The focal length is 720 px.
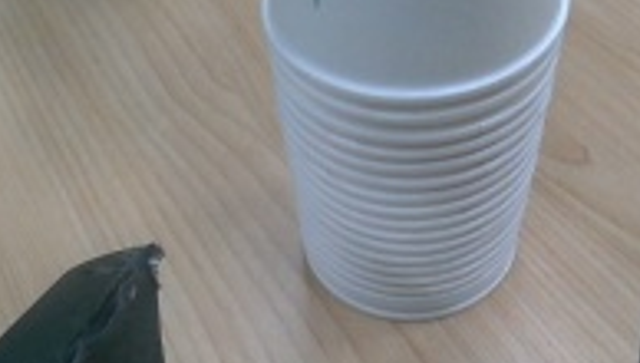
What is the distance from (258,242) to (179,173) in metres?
0.046

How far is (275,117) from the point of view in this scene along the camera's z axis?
0.289m

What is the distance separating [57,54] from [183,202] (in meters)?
0.110

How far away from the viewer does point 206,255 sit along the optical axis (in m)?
0.248

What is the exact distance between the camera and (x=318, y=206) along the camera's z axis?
0.656ft

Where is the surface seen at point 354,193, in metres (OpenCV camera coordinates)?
(0.009, 0.003, 0.182)

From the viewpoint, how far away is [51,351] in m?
0.071

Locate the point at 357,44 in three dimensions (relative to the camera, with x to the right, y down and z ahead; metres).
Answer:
(0.008, -0.027, 0.147)

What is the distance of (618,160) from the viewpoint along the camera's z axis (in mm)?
259

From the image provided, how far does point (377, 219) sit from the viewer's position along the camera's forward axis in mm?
186

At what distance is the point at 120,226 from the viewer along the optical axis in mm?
259

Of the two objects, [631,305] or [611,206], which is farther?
[611,206]

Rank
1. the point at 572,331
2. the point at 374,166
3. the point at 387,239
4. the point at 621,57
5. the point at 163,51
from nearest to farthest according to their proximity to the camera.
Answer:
the point at 374,166
the point at 387,239
the point at 572,331
the point at 621,57
the point at 163,51

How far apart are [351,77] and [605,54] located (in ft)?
0.597

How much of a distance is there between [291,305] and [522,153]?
0.091 metres

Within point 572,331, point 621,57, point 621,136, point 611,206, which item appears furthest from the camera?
point 621,57

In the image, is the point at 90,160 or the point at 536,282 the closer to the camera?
the point at 536,282

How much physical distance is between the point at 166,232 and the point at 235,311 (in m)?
0.043

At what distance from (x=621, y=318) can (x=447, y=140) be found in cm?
10.0

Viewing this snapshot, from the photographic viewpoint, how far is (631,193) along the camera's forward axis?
248 millimetres

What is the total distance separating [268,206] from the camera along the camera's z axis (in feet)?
0.850

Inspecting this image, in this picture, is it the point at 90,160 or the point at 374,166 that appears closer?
the point at 374,166

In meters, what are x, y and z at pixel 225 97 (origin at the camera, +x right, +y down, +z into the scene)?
(-0.038, -0.034, 0.299)
